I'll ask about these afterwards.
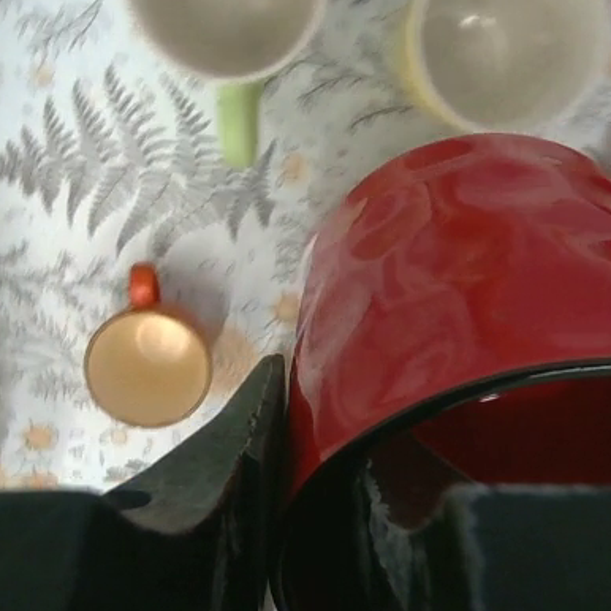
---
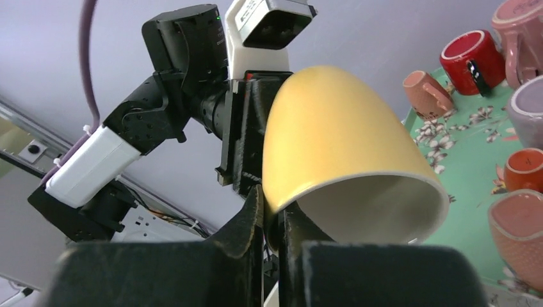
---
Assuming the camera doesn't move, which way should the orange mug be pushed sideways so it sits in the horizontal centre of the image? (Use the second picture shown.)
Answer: left
